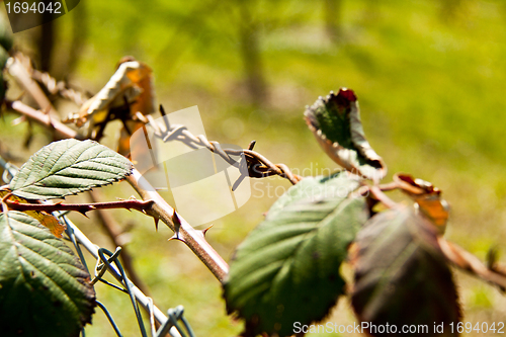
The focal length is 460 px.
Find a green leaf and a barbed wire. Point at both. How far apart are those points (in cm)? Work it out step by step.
Green leaf: at (294, 257), depth ≈ 21.1 cm
Barbed wire: at (182, 135), depth ≈ 35.3 cm
Offset in the image plane ≈ 9.8 cm
Depth offset = 35.3 − 21.1 = 14.2 cm
Distance = √(offset in the image plane² + depth offset²) = √(9.8² + 14.2²) = 17.3 cm
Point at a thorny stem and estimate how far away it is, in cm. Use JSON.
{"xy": [149, 194], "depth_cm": 30.1}
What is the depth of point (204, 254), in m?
0.28
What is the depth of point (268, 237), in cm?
22.0
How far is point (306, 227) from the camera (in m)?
0.22
